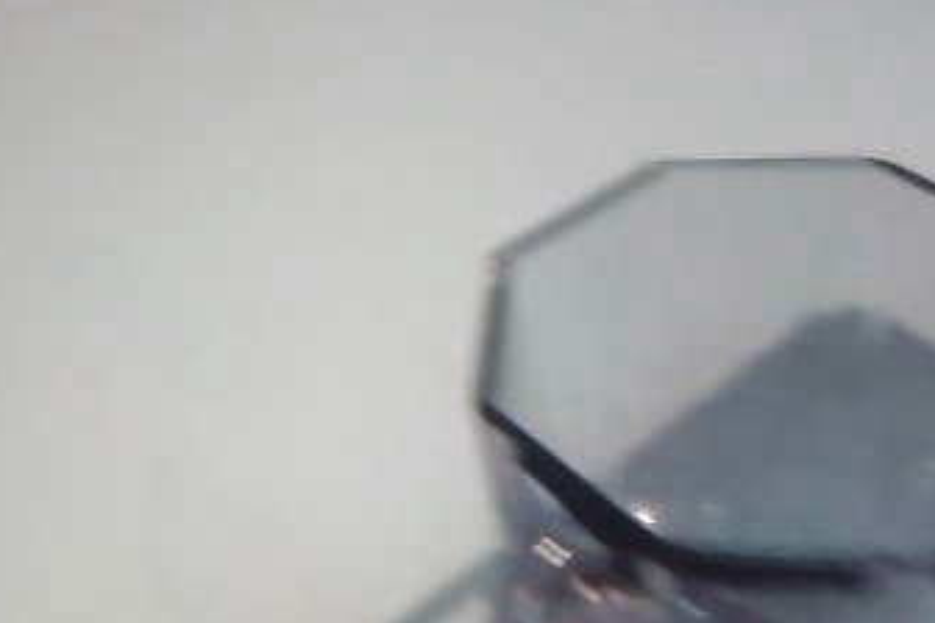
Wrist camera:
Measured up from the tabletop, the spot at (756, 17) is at 0.000 metres.
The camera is 0.239 metres above the tabletop.
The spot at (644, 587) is 0.122 metres above the tabletop.
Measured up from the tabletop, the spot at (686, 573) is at 0.124 metres.
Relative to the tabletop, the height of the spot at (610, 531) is 0.126 metres.
